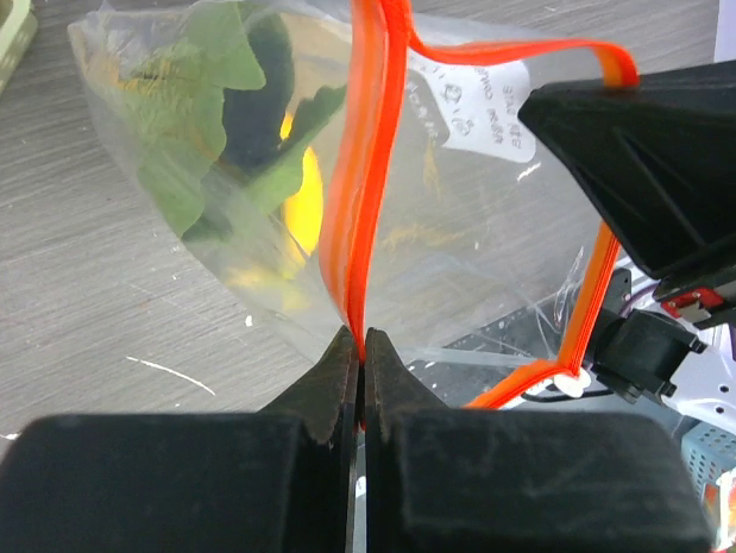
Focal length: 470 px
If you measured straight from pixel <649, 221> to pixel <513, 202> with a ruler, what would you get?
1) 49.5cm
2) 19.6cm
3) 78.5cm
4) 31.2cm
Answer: 4) 31.2cm
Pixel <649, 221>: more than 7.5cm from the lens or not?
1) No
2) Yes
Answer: 2) Yes
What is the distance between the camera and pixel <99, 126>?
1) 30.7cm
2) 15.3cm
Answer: 1) 30.7cm
